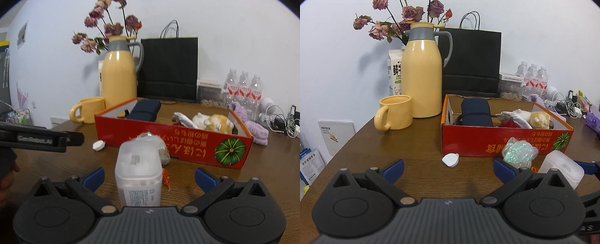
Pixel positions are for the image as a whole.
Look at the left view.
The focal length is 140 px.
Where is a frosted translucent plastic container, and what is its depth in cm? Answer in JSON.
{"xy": [138, 169], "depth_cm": 10.0}
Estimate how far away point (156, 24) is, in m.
0.54
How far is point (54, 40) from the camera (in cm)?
74.6
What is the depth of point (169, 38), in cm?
47.1
